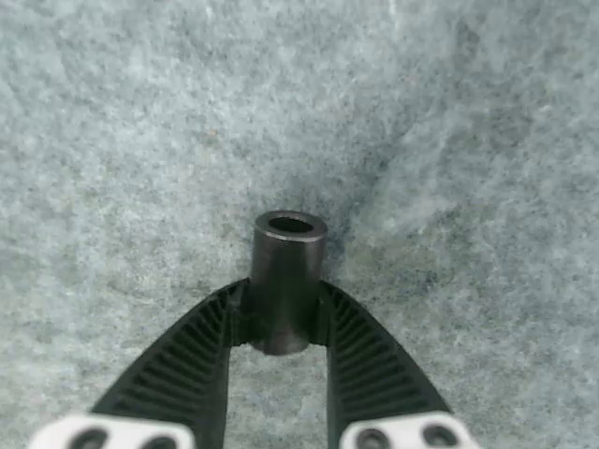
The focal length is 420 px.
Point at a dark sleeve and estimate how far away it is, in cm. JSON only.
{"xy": [291, 247], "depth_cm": 9.9}
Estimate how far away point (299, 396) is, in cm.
13.4
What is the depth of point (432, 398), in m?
0.081
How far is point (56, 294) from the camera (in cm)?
12.5
